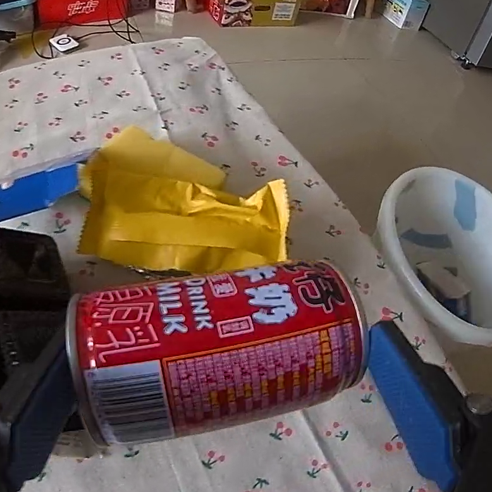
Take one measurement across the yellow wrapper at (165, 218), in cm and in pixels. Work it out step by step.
Actual size ≈ 11.5 cm
Edge pixels: (90, 210), (286, 232)
Apparent size = √((286 - 90)² + (232 - 210)²) = 197 px
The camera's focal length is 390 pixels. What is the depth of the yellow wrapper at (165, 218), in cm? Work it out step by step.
Depth = focal length × actual size / apparent size = 390 × 11.5 / 197 = 22.8 cm
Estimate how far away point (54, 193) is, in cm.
18.6
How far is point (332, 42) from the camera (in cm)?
117.2
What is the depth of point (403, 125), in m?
0.943
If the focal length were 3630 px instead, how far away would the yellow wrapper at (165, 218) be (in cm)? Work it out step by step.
Depth = focal length × actual size / apparent size = 3630 × 11.5 / 197 = 211.9 cm
